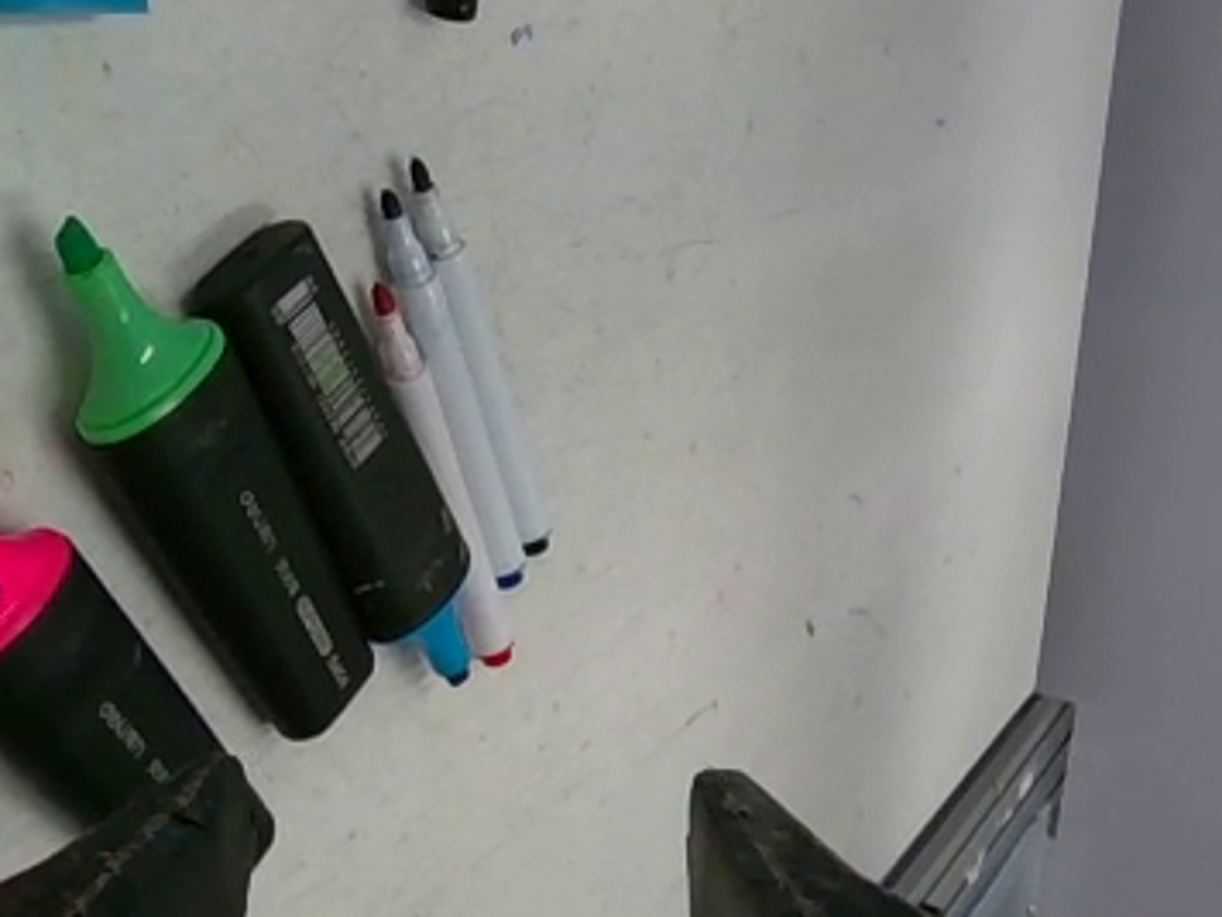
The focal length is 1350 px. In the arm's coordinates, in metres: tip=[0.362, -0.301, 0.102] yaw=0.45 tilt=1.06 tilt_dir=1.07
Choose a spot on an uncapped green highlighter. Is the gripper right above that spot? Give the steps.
Uncapped green highlighter: at (190, 513)
Going straight down, the gripper lands at: (68, 667)
Error right in the picture ≈ 0.024 m
Error up in the picture ≈ 0.016 m
Picture right, in the arm's axes = (cos(yaw), sin(yaw)) = (cos(0.45), sin(0.45)) = (0.900, 0.435)
Picture up, in the arm's axes = (-sin(yaw), cos(yaw)) = (-0.435, 0.900)
Move = error right × picture right + error up × picture up = 0.024 × (0.900, 0.435) + 0.016 × (-0.435, 0.900) = (0.015, 0.025) m
Goal = tip + move = (0.362, -0.301) + (0.015, 0.025) = (0.377, -0.276) m
Length of the move = √(0.015² + 0.025²) = 0.029 m
Lined up (within 0.02 m)? 0.029 ≥ 0.02, so no
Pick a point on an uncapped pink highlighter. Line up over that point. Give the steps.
Uncapped pink highlighter: at (18, 643)
Going straight down, the gripper lands at: (68, 667)
Error right in the picture ≈ -0.008 m
Error up in the picture ≈ 0.006 m
Picture right, in the arm's axes = (cos(yaw), sin(yaw)) = (cos(0.45), sin(0.45)) = (0.900, 0.435)
Picture up, in the arm's axes = (-sin(yaw), cos(yaw)) = (-0.435, 0.900)
Move = error right × picture right + error up × picture up = -0.008 × (0.900, 0.435) + 0.006 × (-0.435, 0.900) = (-0.010, 0.002) m
Goal = tip + move = (0.362, -0.301) + (-0.010, 0.002) = (0.352, -0.299) m
Length of the move = √((-0.010)² + 0.002²) = 0.010 m
Lined up to begin with (within 0.02 m)? 0.010 < 0.02, so yes
